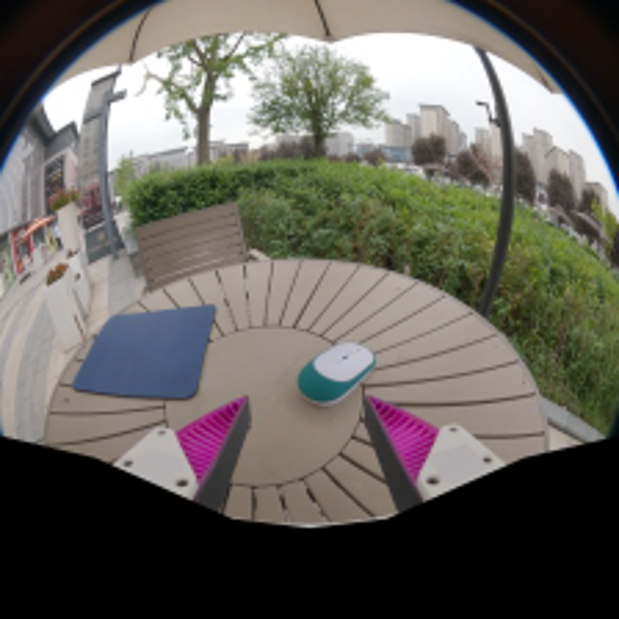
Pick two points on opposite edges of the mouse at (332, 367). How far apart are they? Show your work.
Real span ~ 5.3 cm
Endpoints: (322, 354), (351, 391)
Apparent span = sqrt((351 - 322)**2 + (391 - 354)**2) = 47 px
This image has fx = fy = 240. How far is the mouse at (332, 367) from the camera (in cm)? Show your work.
Depth = focal length * real span / apparent span = 240 * 5.3 / 47 = 27.1 cm
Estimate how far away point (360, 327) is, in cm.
36.2
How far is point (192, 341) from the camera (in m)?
0.33
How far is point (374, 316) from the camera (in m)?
0.39
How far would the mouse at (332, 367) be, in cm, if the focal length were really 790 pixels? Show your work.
Depth = focal length * real span / apparent span = 790 * 5.3 / 47 = 89.1 cm
